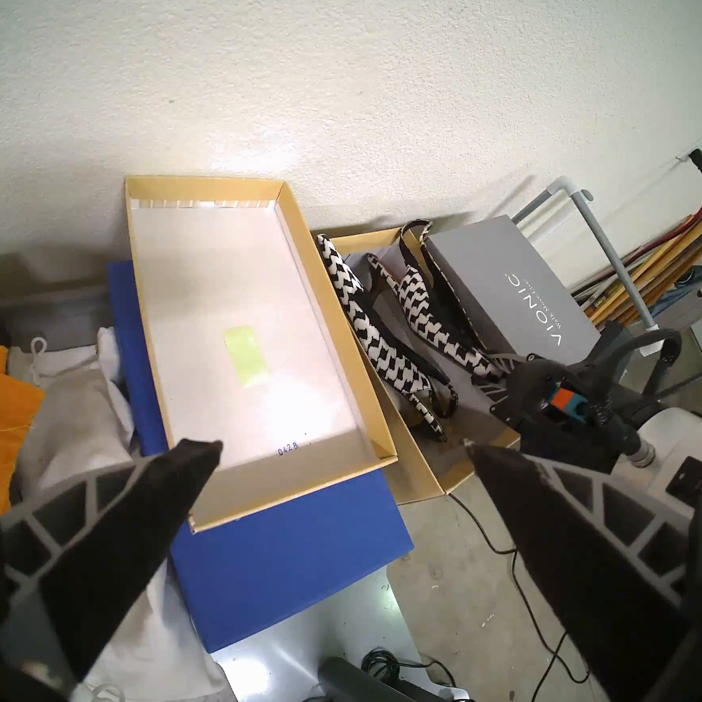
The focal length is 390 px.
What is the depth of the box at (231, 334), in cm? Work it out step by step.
Actual size ≈ 15.7 cm
Endpoints: (149, 357), (340, 305)
Apparent size = sqrt((340 - 149)^2 + (357 - 305)^2) = 198 px
Distance from the camera = focal length * actual size / apparent size = 390 * 15.7 / 198 = 30.9 cm
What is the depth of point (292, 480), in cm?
26.9
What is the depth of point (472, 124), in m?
0.406
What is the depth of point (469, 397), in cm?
45.6
